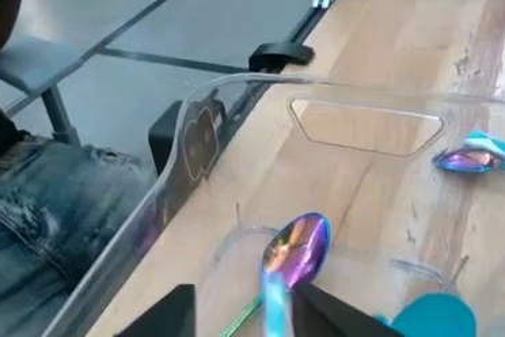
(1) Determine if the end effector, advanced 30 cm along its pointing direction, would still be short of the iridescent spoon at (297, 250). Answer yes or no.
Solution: no
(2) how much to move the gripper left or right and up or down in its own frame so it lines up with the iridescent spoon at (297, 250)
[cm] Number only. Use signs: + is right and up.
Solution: [+4.5, -4.7]
